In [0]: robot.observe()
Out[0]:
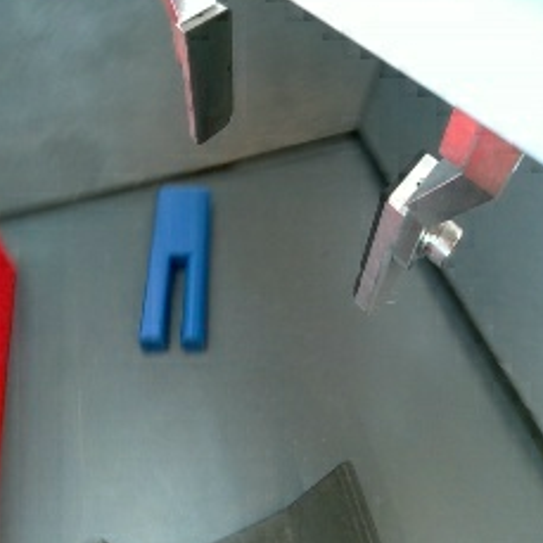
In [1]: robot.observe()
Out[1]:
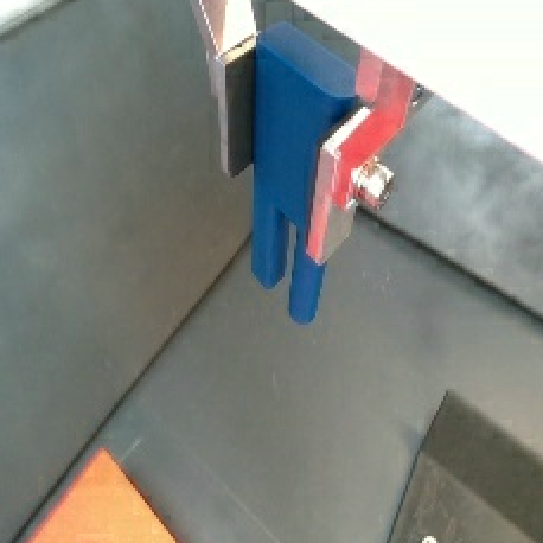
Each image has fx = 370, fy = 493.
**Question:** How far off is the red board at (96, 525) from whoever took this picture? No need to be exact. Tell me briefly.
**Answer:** Maybe 0.21 meters.

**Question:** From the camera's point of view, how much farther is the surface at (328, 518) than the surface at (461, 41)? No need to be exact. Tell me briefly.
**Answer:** by 0.20 meters

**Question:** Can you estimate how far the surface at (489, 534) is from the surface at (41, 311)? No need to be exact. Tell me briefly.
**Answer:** ~0.33 meters

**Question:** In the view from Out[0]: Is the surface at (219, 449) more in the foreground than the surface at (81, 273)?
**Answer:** yes

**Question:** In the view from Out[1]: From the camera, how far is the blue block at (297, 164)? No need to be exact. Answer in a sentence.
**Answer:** The depth is 0.14 meters.

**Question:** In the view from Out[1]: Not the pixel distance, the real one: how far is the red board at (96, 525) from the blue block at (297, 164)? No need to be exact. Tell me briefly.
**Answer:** Estimated: 0.20 meters.

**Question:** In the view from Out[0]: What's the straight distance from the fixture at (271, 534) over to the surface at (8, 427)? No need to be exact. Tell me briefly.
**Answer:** Approximately 0.15 meters.

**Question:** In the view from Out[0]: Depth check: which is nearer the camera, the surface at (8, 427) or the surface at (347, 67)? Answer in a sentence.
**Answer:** Pretty sure it's the surface at (8, 427).

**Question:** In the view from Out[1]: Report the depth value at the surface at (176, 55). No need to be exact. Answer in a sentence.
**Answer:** It's roughly 0.33 meters from the lens.

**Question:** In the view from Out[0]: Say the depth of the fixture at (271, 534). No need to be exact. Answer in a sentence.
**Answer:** That's 0.18 meters.

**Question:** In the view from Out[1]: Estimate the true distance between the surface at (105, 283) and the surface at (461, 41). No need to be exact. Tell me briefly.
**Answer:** About 0.28 meters apart.

